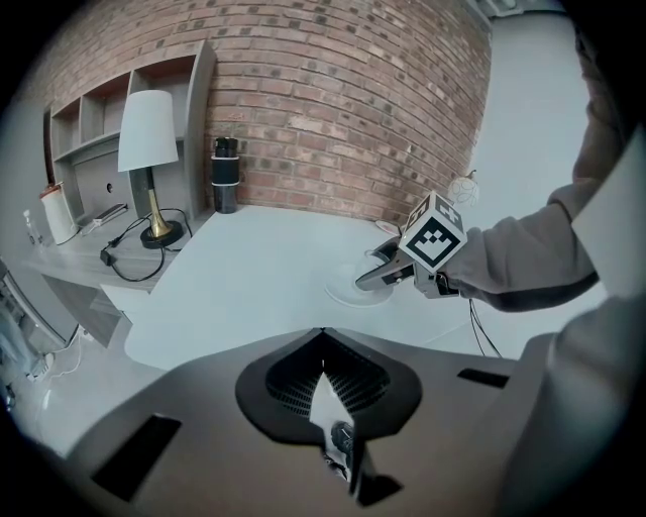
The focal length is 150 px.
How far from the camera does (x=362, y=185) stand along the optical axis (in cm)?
64.0

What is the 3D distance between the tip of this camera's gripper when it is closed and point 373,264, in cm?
20.4

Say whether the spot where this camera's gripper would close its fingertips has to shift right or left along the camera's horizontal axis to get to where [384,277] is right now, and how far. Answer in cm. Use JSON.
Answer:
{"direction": "right", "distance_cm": 9.2}

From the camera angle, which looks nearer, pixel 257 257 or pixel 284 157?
pixel 257 257

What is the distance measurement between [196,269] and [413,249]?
1.232ft

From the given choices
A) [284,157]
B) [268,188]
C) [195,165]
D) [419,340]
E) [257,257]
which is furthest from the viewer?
[268,188]

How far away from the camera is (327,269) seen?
358mm

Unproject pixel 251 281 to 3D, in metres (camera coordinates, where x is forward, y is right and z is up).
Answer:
(0.273, -0.133, -0.045)

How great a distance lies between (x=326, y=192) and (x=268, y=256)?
42.2cm

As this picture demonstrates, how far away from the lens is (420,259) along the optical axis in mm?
177

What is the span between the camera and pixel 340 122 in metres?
0.465

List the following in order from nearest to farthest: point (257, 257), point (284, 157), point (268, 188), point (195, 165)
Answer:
1. point (257, 257)
2. point (195, 165)
3. point (284, 157)
4. point (268, 188)

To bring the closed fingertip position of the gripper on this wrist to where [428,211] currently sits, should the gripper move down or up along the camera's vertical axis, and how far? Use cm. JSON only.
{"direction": "up", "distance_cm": 10.6}

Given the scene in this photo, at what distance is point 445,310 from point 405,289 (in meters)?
0.133

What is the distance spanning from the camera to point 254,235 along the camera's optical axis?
0.403 meters

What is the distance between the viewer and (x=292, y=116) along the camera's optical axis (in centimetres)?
42.2

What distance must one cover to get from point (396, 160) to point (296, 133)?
0.453 metres

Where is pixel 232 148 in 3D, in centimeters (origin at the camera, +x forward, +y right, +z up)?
(37.3, -27.5, 33.6)

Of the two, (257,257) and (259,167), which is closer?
(257,257)

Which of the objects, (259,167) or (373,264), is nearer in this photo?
(373,264)

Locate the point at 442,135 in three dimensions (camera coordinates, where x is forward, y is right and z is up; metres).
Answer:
(0.537, 0.624, 0.630)

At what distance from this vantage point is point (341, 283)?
1.066ft

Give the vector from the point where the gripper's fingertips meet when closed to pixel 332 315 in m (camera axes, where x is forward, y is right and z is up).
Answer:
(0.146, 0.011, -0.048)

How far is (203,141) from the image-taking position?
0.381 m

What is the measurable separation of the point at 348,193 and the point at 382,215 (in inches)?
9.21

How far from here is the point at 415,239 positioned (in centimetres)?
16.9

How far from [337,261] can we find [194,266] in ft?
1.088
